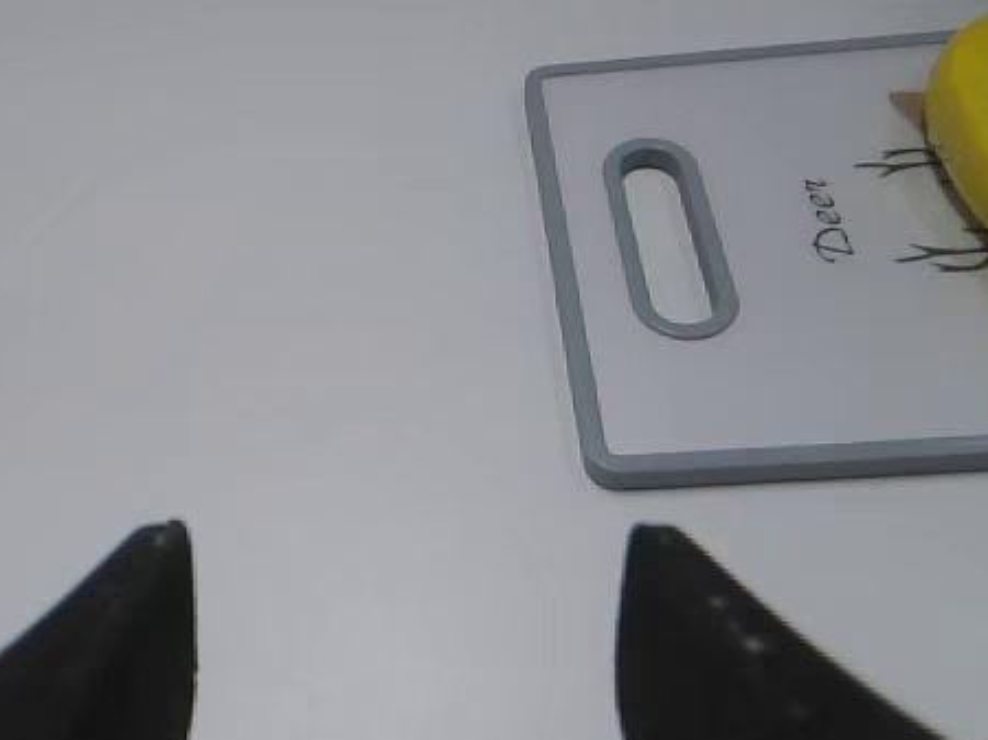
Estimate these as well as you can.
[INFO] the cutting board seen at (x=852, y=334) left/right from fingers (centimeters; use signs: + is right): +17.1
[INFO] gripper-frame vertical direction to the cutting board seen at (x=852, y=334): down
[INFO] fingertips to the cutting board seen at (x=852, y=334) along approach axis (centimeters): 27.2
